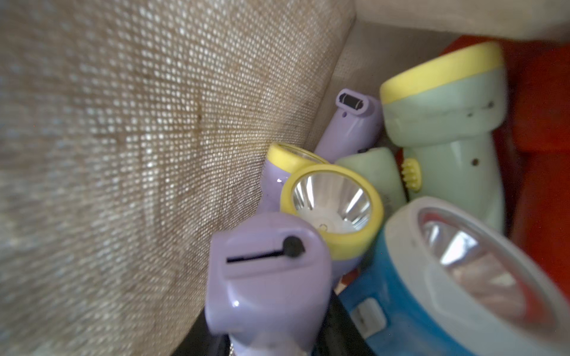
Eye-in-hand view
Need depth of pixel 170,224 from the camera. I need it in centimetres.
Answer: 7.9cm.
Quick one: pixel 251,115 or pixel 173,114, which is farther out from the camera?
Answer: Pixel 251,115.
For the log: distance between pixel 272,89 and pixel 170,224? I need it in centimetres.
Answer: 7.8cm.
